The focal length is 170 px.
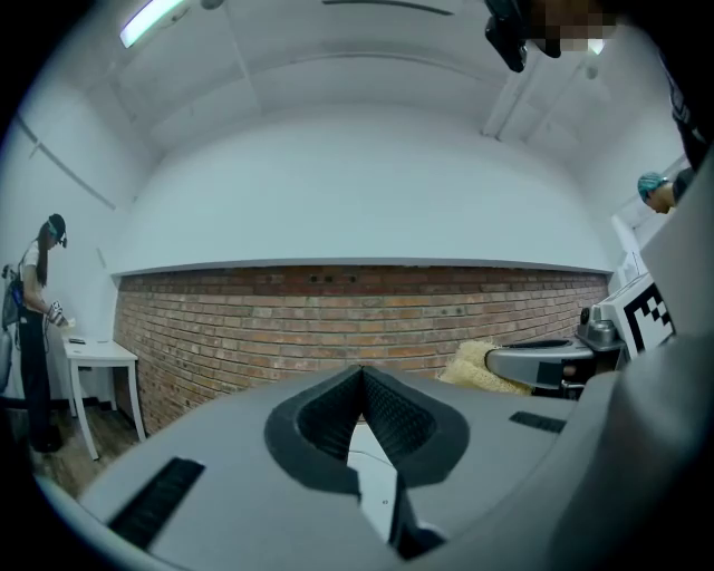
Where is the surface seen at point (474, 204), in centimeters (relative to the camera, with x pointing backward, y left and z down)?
(-78.4, -64.7, -44.3)

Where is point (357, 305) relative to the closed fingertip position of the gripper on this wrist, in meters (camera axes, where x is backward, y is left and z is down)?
(-0.673, 0.014, 0.047)

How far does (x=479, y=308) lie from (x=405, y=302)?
0.41 m

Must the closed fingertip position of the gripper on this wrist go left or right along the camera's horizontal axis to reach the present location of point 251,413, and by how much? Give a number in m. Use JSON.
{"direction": "left", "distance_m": 0.047}

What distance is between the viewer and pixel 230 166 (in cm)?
88.4

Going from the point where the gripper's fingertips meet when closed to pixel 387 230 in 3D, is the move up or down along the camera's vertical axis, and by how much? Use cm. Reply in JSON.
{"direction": "up", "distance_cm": 29.4}

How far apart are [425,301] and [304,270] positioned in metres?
0.62

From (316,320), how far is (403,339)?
1.350ft

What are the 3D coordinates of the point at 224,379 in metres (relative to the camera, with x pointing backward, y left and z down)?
(-0.667, 0.694, 0.499)

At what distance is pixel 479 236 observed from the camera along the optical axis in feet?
2.41

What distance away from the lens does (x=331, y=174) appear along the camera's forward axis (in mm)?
823

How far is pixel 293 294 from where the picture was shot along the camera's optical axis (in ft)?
2.61

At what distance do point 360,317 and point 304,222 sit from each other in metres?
0.52

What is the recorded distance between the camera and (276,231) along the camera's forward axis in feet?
2.40

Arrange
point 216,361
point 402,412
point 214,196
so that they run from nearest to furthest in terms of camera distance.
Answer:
point 402,412
point 216,361
point 214,196

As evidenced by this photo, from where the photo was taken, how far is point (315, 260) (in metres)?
0.72

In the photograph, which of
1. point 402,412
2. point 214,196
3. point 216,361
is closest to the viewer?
point 402,412

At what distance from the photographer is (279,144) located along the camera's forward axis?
0.92 m

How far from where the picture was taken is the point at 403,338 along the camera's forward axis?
2.429 feet

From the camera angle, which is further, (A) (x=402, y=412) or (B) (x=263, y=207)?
(B) (x=263, y=207)

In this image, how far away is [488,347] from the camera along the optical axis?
0.487ft

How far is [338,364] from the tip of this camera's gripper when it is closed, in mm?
679

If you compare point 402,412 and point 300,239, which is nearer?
point 402,412

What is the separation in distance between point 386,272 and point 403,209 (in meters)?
0.32

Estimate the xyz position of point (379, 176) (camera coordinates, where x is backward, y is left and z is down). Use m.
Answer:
(-0.818, -0.113, -0.578)

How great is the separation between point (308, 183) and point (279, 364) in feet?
3.04

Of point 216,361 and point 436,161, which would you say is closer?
point 216,361
